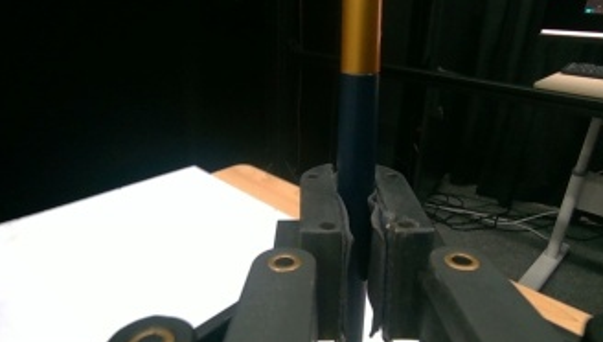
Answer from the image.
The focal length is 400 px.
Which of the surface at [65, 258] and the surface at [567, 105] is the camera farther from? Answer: I'd go with the surface at [567, 105].
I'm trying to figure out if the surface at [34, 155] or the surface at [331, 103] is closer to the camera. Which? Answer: The surface at [34, 155] is nearer the lens.
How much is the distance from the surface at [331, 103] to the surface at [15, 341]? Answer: My estimate is 53.8 inches.
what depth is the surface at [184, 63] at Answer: That's 49.0 inches.
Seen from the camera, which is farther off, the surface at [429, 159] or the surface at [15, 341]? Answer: The surface at [429, 159] is the farther one.
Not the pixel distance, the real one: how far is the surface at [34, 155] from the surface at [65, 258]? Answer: 27.7 inches
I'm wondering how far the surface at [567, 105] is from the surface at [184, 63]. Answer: About 41.4 inches, straight-line.
